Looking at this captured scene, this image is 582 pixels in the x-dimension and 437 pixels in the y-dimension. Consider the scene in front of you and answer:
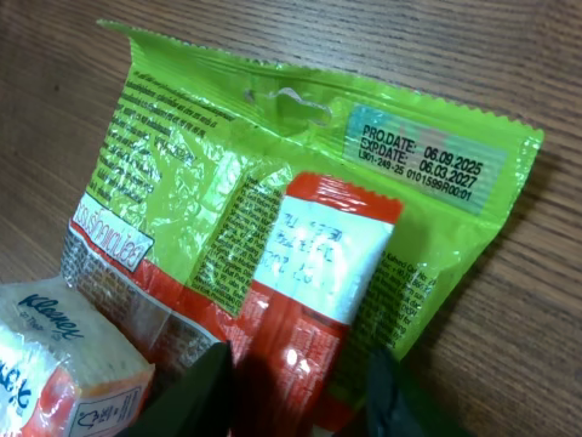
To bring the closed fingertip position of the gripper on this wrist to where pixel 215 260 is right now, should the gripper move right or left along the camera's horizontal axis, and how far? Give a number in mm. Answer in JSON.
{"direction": "left", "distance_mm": 24}

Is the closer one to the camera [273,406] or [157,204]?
[273,406]

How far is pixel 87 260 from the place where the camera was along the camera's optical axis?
5.34 inches

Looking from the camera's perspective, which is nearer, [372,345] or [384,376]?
[384,376]

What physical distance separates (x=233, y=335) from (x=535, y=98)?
9.9 centimetres

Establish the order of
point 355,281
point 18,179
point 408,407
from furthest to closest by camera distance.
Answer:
point 18,179 > point 355,281 > point 408,407

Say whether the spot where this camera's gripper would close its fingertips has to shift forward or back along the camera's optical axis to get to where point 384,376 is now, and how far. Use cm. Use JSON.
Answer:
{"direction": "back", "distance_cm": 2.0}

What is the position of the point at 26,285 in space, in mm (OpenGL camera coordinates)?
(-81, -21, -121)

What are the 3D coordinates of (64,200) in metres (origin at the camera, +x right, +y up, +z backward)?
(-0.110, 0.009, -0.192)

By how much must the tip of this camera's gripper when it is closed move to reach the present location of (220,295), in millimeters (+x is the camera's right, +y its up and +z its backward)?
(-22, 13, -18)

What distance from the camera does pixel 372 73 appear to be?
0.123 m

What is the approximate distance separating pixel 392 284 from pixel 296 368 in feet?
0.102

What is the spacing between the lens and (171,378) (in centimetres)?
11.4

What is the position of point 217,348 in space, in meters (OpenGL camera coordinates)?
(-0.016, -0.029, -0.087)

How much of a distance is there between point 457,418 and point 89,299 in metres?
0.118

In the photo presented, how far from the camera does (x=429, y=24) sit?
0.116m

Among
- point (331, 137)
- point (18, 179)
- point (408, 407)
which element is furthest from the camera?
point (18, 179)

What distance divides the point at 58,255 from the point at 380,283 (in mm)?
162

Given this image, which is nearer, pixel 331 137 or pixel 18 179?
pixel 331 137

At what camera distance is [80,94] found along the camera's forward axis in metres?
0.197

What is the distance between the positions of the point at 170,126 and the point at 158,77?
0.026 meters

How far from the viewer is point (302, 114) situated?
11.2cm

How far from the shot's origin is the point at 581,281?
91 mm

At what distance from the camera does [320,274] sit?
0.089 metres

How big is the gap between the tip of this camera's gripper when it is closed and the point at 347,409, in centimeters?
1.8

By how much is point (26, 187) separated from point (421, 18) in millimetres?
208

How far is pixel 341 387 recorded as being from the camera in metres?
0.098
